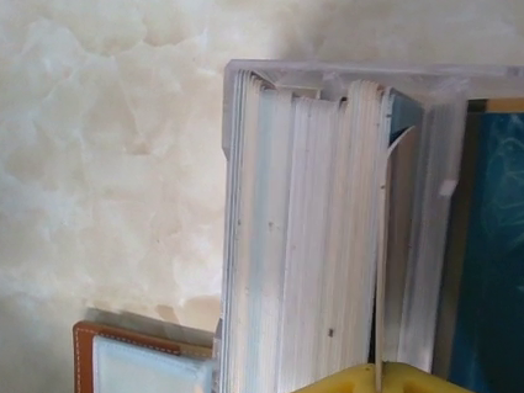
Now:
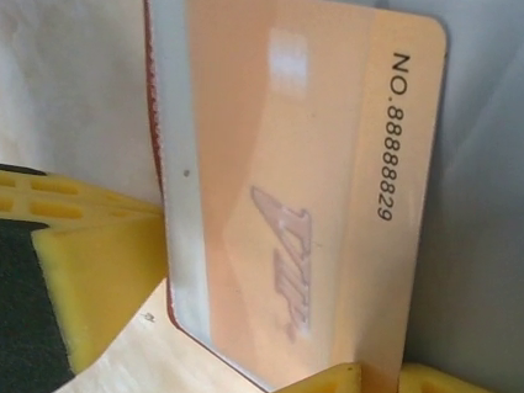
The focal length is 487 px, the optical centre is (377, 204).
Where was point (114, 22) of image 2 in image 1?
[54, 313]
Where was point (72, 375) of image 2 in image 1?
out of view
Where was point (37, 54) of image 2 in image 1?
out of view
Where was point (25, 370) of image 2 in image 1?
out of view
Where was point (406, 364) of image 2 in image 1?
on the gripper
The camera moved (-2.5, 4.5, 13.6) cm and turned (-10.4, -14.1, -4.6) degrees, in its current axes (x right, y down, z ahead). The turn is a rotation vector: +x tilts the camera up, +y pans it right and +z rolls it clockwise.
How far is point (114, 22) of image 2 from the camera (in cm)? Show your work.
Same point in image 1: (54, 313)
Lens distortion: small
Without the rotation = (54, 313) rotated by (10.4, 14.1, 4.6) degrees = (206, 197)
Parallax in y = 197 - 22 = 175 px
Pixels from centre = 197 - 204 = -7 px
Depth = (focal length * move down - pixels from centre * move ahead) / parallax = (487 * 4.5 - (-7) * 13.6) / 175 = (2191.5 - (-95.2)) / 175 = 2286.7 / 175 = 13.1 cm
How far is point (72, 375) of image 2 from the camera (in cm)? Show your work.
Same point in image 1: out of view, so can't triangulate
Depth by eye ~ 10.7 cm
